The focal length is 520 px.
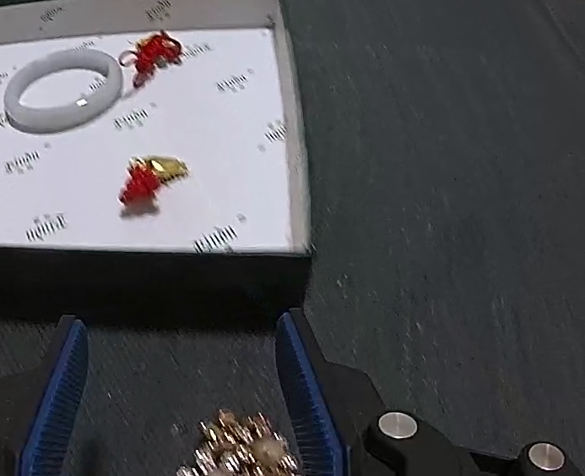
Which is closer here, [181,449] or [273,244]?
[181,449]

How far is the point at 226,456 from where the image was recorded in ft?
0.465

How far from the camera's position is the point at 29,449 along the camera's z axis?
7.0 cm

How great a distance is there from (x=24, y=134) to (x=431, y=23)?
0.292 meters

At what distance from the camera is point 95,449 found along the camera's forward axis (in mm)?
148

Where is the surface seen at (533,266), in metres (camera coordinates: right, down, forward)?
(0.105, 0.014, 0.208)

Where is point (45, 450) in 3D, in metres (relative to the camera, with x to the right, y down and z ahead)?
(-0.040, 0.037, 0.075)

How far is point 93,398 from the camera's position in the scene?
0.159 metres

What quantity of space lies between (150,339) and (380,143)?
0.480 feet

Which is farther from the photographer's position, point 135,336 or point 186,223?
point 186,223

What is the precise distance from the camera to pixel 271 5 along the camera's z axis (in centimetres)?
30.1

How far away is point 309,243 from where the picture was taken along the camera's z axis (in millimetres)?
163

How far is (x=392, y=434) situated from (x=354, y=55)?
0.884 feet

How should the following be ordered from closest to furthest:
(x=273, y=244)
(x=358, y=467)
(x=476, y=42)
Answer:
(x=358, y=467), (x=273, y=244), (x=476, y=42)

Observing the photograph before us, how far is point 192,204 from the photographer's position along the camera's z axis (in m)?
0.215

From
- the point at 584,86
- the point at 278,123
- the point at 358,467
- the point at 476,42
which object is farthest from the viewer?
the point at 476,42

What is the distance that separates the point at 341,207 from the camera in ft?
0.731

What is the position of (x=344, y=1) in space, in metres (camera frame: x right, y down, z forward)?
(0.046, -0.179, 0.369)

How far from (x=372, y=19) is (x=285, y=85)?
5.53 inches

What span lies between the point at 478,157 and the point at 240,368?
16.0 centimetres

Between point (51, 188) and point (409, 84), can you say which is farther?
point (409, 84)

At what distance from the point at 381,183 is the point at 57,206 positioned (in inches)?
5.70

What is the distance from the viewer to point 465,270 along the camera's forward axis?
20.5 cm
